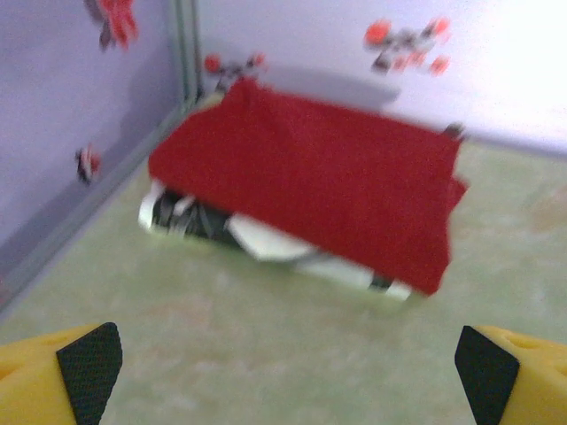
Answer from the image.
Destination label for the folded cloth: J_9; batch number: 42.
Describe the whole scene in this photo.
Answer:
A folded red cloth lies on top of something black and white, on a pale green mottled surface. Behind it are light walls decorated with red and dark flower-like shapes. Two yellow gripper fingers with dark pads show at the lower left and right edges.
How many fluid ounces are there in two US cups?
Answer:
There are 16 US fluid ounces in two US cups.
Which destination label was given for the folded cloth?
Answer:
J_9
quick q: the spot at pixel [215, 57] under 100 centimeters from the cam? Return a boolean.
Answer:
true
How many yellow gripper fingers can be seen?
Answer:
Two gripper fingers can be seen.
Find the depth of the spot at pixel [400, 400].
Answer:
Approximately 22.4 centimeters.
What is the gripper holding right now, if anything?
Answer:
Nothing
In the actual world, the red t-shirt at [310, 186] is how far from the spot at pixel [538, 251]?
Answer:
They're about 23.5 centimeters apart.
